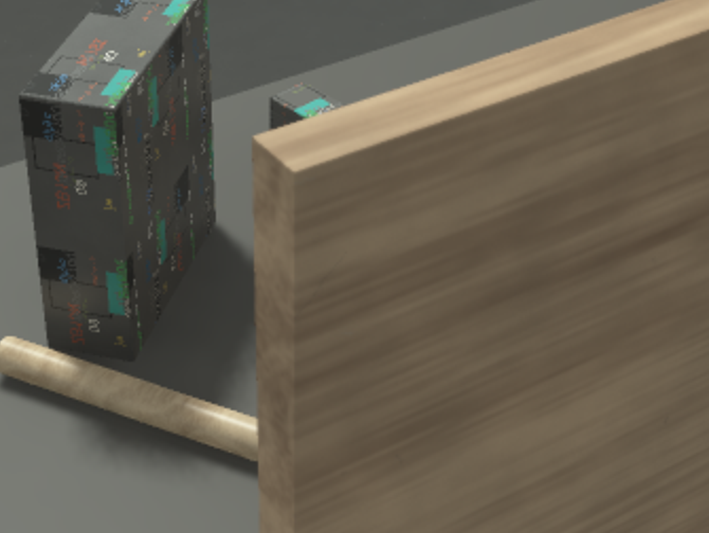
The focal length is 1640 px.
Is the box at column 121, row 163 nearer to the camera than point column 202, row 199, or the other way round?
box at column 121, row 163
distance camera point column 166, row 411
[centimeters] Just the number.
100.4
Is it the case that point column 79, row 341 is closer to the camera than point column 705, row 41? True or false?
false
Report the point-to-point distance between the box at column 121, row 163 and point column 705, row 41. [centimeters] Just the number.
56.9
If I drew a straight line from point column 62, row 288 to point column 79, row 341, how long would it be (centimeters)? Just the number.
4.2
